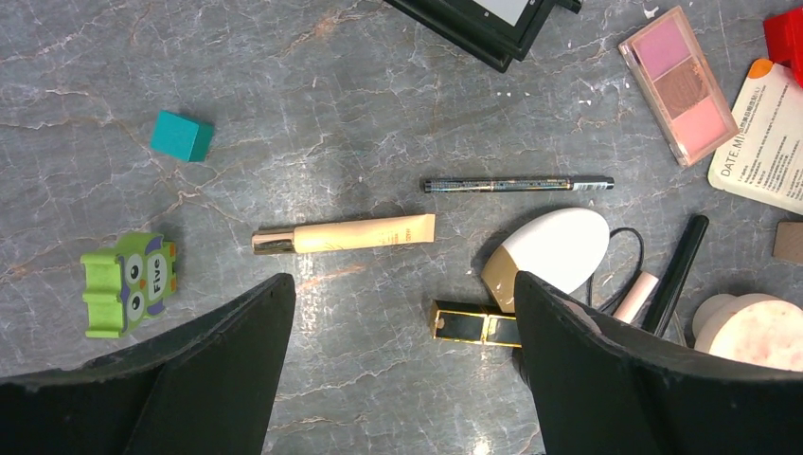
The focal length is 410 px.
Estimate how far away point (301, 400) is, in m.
0.32
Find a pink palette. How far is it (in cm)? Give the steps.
Location: (662, 52)
Edge pixels: (648, 25), (713, 151)
Size in the image = √((713 - 648)² + (151 - 25)²) = 142 px
Physical size ≈ 10.4 cm
Depth = focal length · physical size / size in the image = 410 · 10.4 / 142 = 30.0 cm
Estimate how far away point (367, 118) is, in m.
0.28
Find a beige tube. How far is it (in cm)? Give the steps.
Location: (405, 229)
Edge pixels: (252, 243), (434, 227)
Size in the image = √((434 - 252)² + (243 - 227)²) = 183 px
Physical size ≈ 12.5 cm
Depth = focal length · physical size / size in the image = 410 · 12.5 / 183 = 28.0 cm
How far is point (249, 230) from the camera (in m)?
0.29
